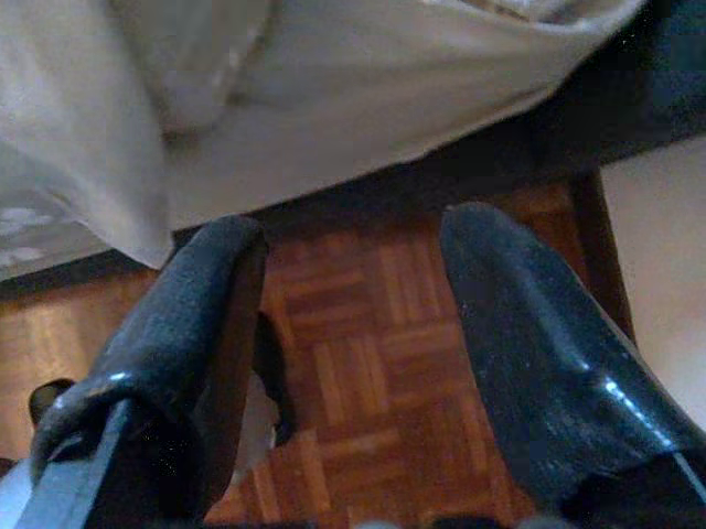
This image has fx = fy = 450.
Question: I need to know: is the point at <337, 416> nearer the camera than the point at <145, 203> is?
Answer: Nope.

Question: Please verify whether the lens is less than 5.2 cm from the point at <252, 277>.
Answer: Nope.

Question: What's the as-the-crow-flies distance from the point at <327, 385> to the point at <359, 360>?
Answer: 6.3 cm.

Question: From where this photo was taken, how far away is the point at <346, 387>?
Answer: 69.5 cm.

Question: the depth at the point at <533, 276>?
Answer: 6.5 cm.

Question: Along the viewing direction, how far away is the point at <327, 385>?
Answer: 69.3 cm.

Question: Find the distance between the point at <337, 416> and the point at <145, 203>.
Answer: 57.4 cm.

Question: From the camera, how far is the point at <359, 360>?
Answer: 69.2 cm.

